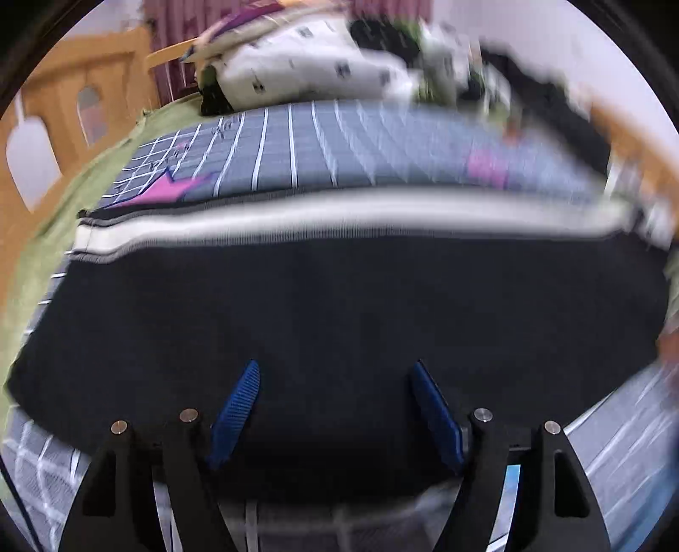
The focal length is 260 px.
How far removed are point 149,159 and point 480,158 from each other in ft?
1.757

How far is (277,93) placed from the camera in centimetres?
40.0

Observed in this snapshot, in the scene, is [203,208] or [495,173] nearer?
[203,208]

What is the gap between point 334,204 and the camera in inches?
8.14

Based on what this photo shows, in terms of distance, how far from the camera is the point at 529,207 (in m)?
0.225

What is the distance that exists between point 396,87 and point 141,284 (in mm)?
544

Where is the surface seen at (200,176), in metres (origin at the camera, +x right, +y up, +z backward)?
(-0.161, 0.140, -0.258)

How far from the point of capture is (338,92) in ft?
1.339

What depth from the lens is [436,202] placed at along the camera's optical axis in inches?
8.51

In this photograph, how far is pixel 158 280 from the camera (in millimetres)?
156

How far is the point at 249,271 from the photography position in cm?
16.2

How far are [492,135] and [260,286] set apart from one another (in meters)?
0.565

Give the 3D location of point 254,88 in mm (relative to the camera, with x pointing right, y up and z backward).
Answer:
(-162, 412, -385)

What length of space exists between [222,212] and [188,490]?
208 mm

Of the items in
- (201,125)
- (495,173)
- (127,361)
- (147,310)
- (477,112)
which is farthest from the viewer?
(477,112)

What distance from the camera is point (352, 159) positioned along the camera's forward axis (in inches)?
10.88

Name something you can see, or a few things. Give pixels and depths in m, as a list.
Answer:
- grey checked blanket [297, 144]: 0.302 m

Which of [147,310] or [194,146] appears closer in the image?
[147,310]
